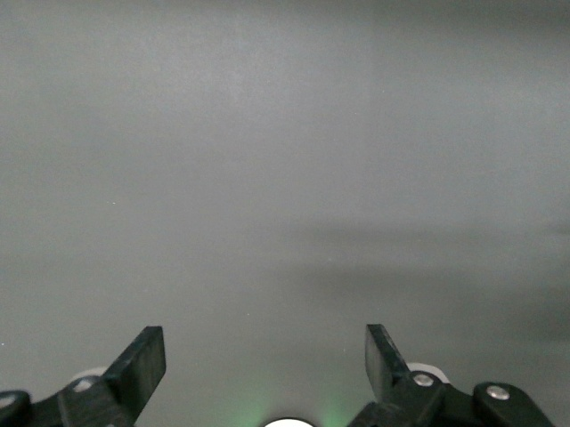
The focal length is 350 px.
Estimate the true distance between the spot at [423, 269] and the spot at [33, 229].
=> 69.3 centimetres
What depth would a depth sensor at the camera report for the spot at [167, 155]?
=> 57.2 centimetres
In this picture, how far from the camera is the spot at [423, 269]?
=> 60.1 centimetres
In this image, is the spot at [464, 169] over 80 centimetres away from the camera? Yes or no?
=> no
Judge whether the spot at [64, 135] lies more than 70 centimetres away from the camera. Yes or no?
=> no
In this picture, how far from the camera is the spot at [278, 103]?
=> 54.9 centimetres
depth from camera for the spot at [33, 229]
=> 60.9 centimetres
Quick one: depth of the spot at [297, 185]?
=> 57.6 centimetres
